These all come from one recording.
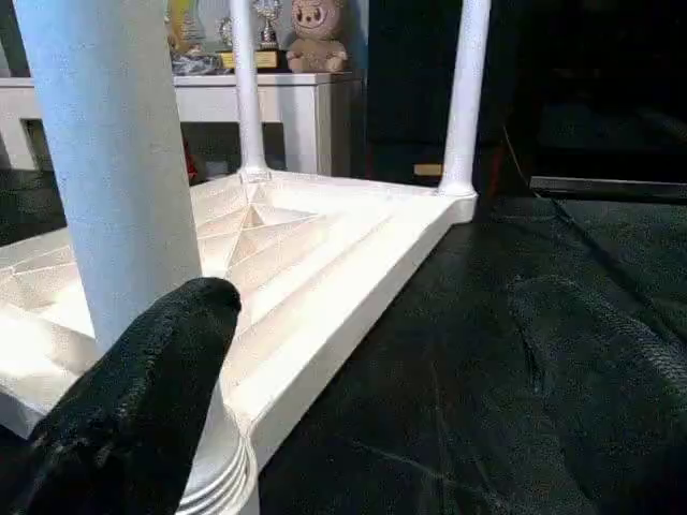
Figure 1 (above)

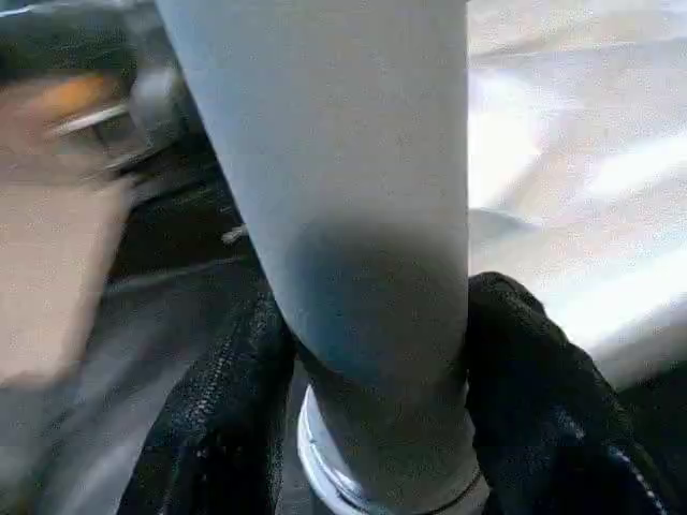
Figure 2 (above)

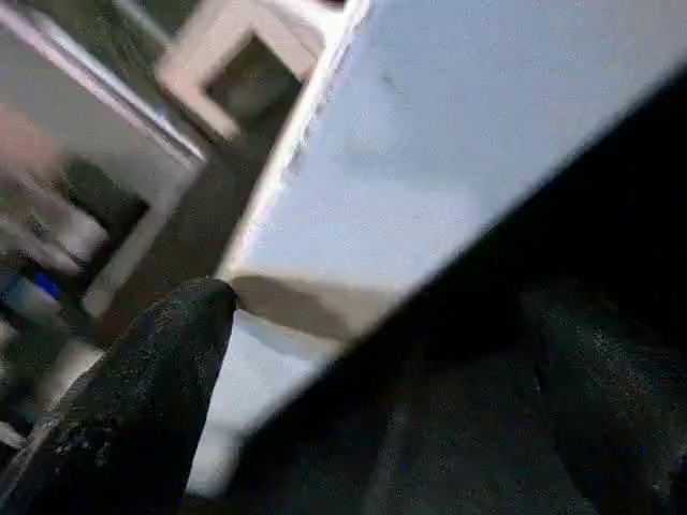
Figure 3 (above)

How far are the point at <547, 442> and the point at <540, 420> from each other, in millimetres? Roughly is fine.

7mm

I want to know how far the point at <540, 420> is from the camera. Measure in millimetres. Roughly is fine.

122mm

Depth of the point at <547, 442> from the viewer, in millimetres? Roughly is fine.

117mm

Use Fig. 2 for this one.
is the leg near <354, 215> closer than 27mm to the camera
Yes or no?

No

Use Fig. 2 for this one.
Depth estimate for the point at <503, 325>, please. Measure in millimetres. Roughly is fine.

82mm

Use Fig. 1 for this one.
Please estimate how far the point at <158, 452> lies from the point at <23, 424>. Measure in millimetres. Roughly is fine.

212mm

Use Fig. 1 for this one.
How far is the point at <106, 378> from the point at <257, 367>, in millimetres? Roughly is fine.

187mm

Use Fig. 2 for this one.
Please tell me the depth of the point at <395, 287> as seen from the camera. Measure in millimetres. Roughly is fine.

71mm

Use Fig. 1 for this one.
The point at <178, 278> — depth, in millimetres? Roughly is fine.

133mm

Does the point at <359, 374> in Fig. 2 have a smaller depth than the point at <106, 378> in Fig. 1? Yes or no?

No

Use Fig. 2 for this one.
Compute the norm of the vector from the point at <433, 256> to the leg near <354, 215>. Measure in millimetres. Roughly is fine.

16mm

